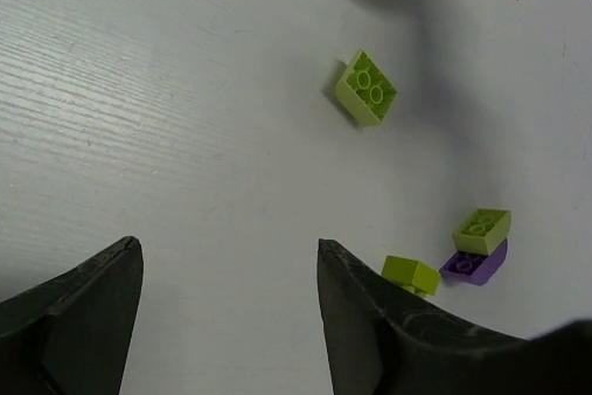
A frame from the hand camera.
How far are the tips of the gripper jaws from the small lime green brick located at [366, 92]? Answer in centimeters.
Approximately 22.6 centimeters
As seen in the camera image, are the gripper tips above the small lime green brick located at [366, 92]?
No
